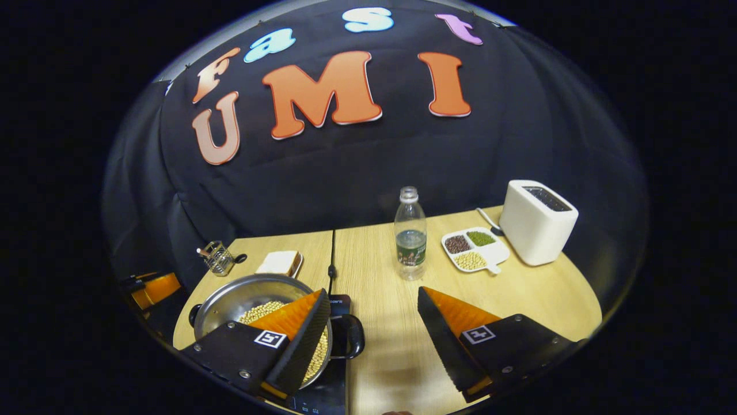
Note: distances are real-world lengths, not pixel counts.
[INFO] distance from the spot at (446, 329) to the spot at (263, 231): 74.6 centimetres
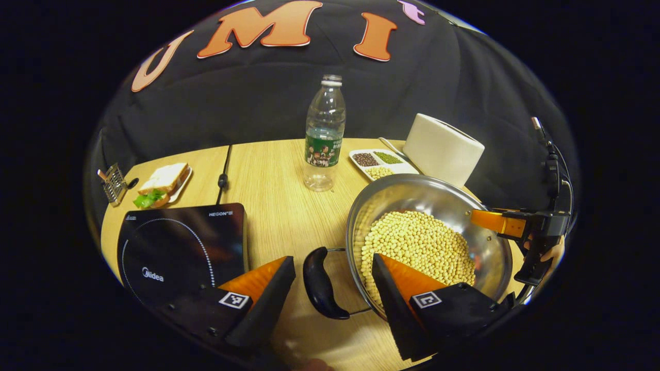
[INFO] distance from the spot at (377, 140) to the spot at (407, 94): 22.9 centimetres
